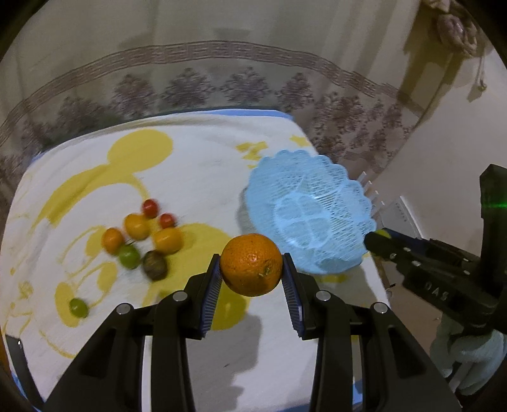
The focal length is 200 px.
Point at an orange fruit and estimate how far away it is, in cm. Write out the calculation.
Position in the image: (250, 259)
Edges: (220, 269), (282, 261)
Size in pixels = sqrt((282 - 220)^2 + (269 - 261)^2) = 63 px
Real size: about 3.6 cm
Distance = focal length * real size / size in pixels = 200 * 3.6 / 63 = 11.4 cm
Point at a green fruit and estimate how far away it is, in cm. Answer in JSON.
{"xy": [129, 256], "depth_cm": 21.7}
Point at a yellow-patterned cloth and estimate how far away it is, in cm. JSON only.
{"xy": [192, 162], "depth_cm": 34.3}
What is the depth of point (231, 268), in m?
0.104
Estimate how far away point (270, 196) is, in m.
0.317
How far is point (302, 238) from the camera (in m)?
0.295
